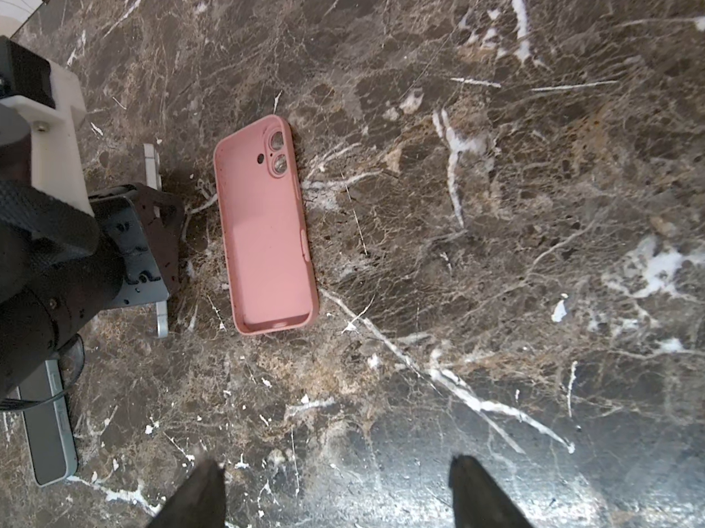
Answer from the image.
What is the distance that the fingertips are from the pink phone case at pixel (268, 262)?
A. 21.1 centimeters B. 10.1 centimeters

A. 21.1 centimeters

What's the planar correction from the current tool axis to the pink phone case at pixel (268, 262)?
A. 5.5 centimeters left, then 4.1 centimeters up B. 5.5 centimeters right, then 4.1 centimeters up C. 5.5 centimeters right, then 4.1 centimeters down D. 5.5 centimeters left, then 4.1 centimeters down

D. 5.5 centimeters left, then 4.1 centimeters down

